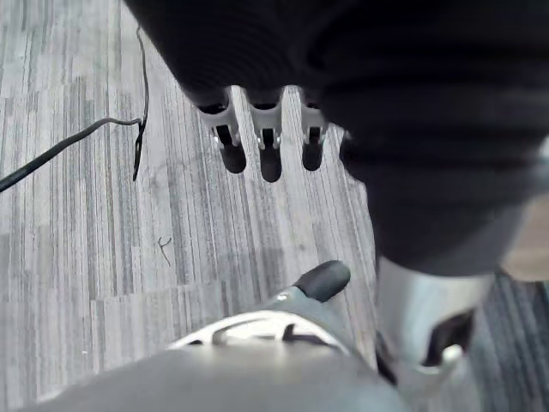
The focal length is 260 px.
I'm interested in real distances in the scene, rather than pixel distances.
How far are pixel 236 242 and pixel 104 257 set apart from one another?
305 mm

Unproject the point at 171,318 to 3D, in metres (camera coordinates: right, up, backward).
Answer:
(-0.231, -0.222, -0.548)

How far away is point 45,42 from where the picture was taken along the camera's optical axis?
30.00 inches

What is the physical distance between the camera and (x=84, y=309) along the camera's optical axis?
567 millimetres

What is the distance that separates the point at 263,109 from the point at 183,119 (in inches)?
23.88

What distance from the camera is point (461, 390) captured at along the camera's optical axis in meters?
0.475

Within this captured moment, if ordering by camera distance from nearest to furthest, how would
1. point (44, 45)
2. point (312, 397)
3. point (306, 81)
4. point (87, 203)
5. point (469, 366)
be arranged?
point (306, 81)
point (312, 397)
point (469, 366)
point (87, 203)
point (44, 45)

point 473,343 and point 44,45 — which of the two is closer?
point 473,343

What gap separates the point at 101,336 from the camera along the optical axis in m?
0.551

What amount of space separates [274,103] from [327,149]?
49.8cm

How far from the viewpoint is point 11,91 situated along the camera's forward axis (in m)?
0.732

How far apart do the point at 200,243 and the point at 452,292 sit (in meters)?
0.560

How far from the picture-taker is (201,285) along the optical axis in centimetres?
55.7

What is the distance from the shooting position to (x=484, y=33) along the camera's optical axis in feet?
0.122

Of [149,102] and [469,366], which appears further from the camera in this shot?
[149,102]

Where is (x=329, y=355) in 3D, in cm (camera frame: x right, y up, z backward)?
(2.4, -6.8, -12.4)

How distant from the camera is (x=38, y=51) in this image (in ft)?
2.479

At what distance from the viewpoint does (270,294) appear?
541mm

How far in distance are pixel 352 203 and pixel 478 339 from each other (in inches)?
13.72

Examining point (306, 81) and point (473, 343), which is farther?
point (473, 343)

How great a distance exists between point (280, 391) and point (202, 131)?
634mm

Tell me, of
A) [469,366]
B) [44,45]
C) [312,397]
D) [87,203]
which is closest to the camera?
[312,397]

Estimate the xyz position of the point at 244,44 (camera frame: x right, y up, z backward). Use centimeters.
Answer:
(-0.9, 4.0, -6.1)
